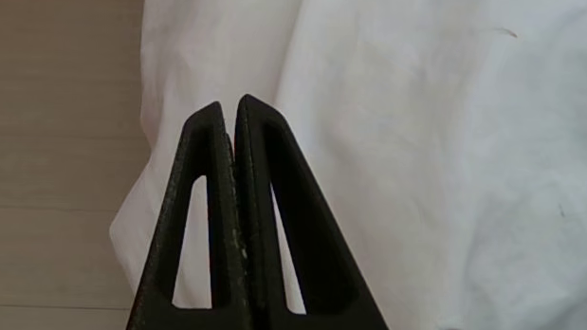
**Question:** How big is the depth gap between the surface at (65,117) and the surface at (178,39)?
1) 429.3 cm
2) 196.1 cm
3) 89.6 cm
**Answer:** 3

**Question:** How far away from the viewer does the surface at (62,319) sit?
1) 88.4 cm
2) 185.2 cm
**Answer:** 1

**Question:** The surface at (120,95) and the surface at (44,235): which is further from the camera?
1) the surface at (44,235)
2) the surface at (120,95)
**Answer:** 2

